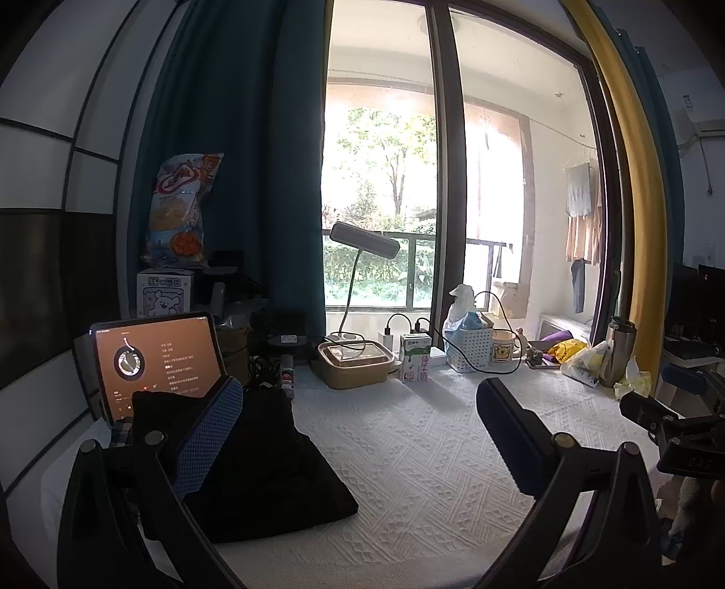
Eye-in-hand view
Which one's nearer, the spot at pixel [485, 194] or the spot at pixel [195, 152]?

The spot at pixel [195, 152].

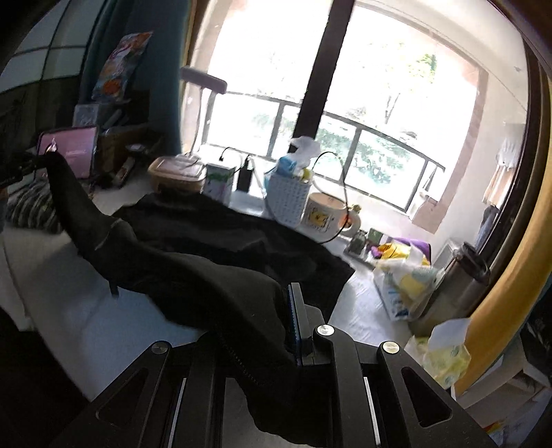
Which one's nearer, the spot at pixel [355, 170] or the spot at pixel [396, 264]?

The spot at pixel [396, 264].

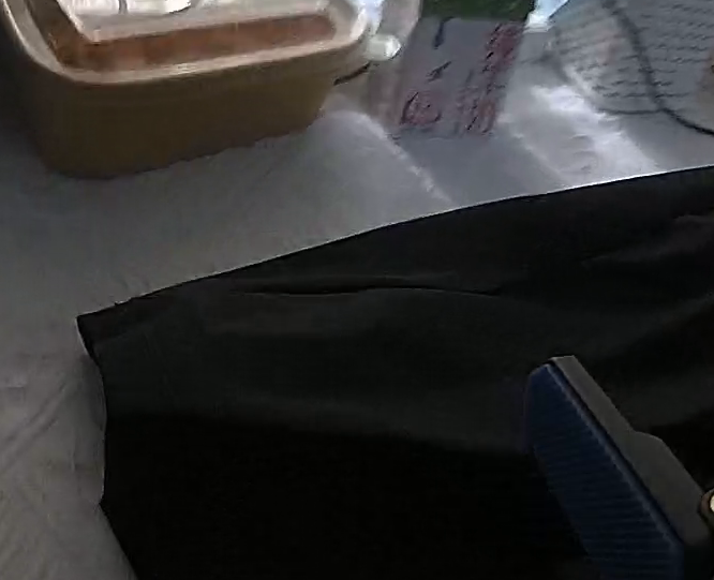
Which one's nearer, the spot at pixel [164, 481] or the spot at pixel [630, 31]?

The spot at pixel [164, 481].

